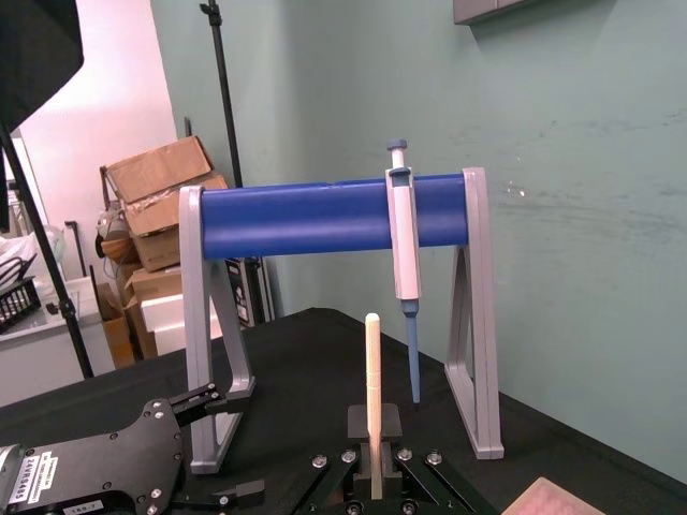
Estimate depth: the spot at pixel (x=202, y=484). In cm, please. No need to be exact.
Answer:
41 cm or so.
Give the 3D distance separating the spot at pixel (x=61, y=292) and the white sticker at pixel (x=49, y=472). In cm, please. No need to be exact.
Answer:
About 81 cm.
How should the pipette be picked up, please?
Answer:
Gently by its body, avoiding the tip.
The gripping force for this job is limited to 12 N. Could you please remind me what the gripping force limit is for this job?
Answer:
The gripping force limit is 12 N.
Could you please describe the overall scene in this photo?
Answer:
A pipette hangs on a stand with a blue horizontal bar and grey legs, set on a black-covered table. Black gripper parts and a slim, pale wooden-looking stick are in the foreground. Behind the table are a pale green wall and a stack of cardboard boxes.
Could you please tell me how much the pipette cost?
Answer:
The photo can't show its price.
